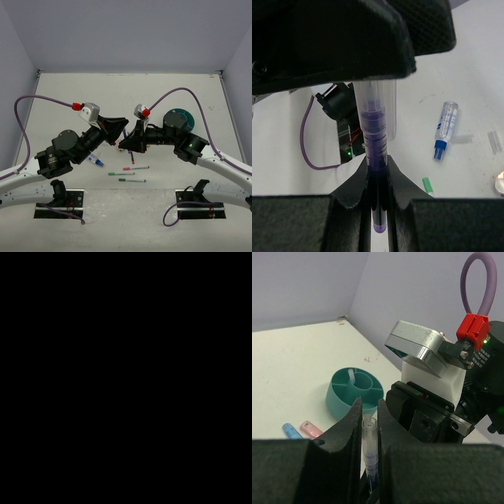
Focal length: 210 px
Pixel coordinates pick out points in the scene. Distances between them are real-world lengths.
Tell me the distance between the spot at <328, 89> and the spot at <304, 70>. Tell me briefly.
Somewhere around 38.0 centimeters.
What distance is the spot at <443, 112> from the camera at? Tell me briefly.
I'd say 43.7 centimeters.
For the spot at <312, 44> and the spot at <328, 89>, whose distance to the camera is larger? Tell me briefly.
The spot at <328, 89> lies farther out.
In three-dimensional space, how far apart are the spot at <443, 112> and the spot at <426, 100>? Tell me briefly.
7.6 centimeters or so.
